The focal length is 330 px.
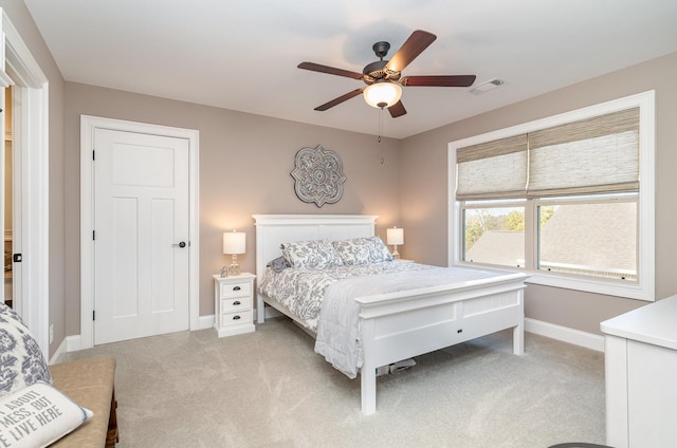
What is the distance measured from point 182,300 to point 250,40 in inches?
109

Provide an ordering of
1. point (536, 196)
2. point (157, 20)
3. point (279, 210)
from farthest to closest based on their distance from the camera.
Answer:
1. point (279, 210)
2. point (536, 196)
3. point (157, 20)

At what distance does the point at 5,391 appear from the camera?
3.36 ft

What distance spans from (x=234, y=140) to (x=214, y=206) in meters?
0.84

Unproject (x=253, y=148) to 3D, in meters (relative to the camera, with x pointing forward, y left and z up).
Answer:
(4.06, 1.06, 0.94)

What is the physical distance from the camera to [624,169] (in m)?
2.91

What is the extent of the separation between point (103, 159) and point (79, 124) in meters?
0.36

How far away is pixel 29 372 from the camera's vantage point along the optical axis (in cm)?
114

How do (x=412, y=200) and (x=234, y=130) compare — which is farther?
(x=412, y=200)

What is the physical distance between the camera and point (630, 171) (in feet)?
9.43

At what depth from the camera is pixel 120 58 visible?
2701 millimetres

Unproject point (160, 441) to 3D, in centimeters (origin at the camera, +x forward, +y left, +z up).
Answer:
(181, 99, -120)

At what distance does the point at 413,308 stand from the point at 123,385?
2199 mm

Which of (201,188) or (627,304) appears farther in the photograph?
(201,188)

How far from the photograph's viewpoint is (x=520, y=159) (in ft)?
12.1

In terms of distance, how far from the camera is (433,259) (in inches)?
185

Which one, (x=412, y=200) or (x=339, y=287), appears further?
(x=412, y=200)

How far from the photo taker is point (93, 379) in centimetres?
148

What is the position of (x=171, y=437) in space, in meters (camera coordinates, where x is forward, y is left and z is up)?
(1.84, 0.94, -1.21)

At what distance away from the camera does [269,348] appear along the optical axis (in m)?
3.14

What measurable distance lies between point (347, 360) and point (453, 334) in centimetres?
93

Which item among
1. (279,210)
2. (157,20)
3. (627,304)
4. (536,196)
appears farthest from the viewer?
(279,210)

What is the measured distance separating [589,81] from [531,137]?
68 cm
